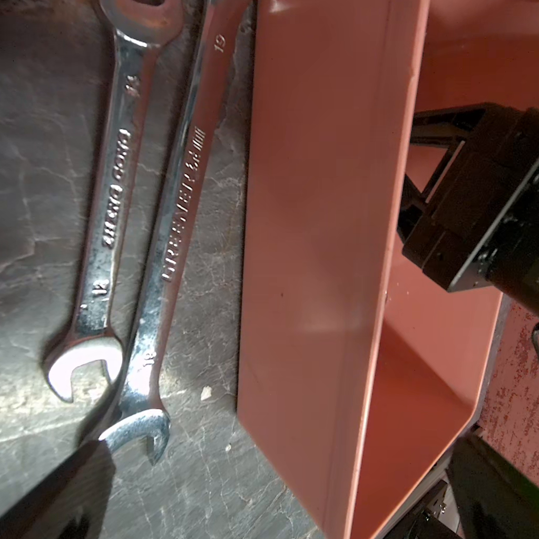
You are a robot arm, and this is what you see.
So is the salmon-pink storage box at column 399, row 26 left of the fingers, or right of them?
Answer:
Going by the photo, right.
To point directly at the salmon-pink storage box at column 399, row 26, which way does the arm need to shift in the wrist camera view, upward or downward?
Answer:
It's up.
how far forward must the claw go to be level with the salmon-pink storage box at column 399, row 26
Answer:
Looks like 0.061 m.
